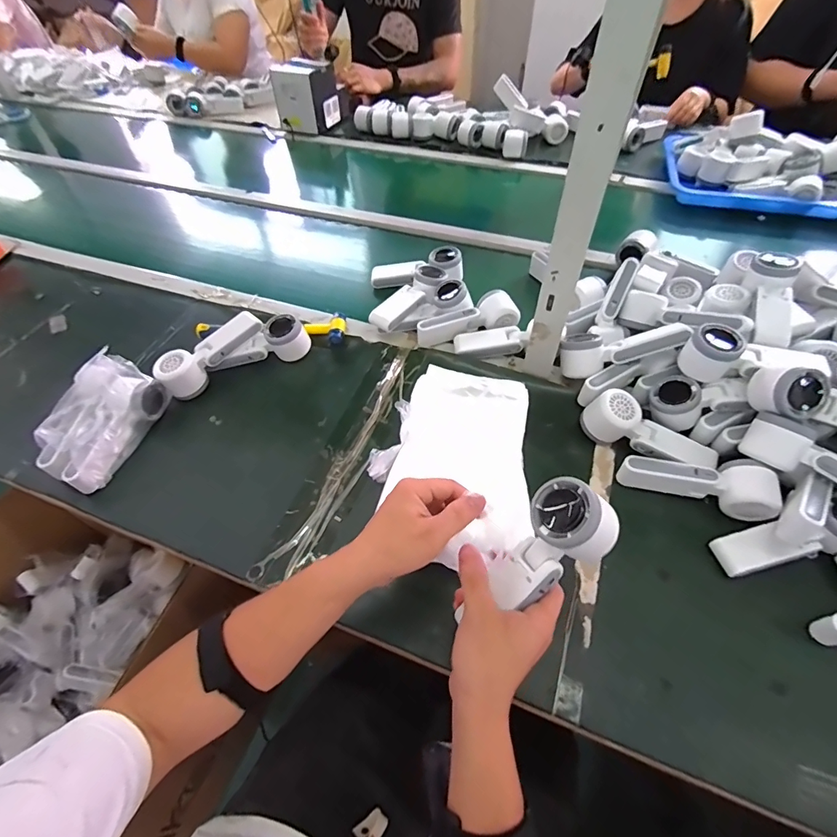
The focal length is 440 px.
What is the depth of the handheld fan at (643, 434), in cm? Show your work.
Edges: (579, 418), (718, 455)
Physical size ≈ 18.8 cm
Size in pixels = √((718 − 579)² + (455 − 418)²) = 144 px
Distance from the camera = focal length × physical size ÷ size in pixels = 440 × 18.8 ÷ 144 = 57.4 cm
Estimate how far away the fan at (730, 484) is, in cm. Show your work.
Edges: (624, 458), (782, 505)
Physical size ≈ 19.7 cm
Size in pixels = √((782 − 624)² + (505 − 458)²) = 165 px
Distance from the camera = focal length × physical size ÷ size in pixels = 440 × 19.7 ÷ 165 = 52.5 cm
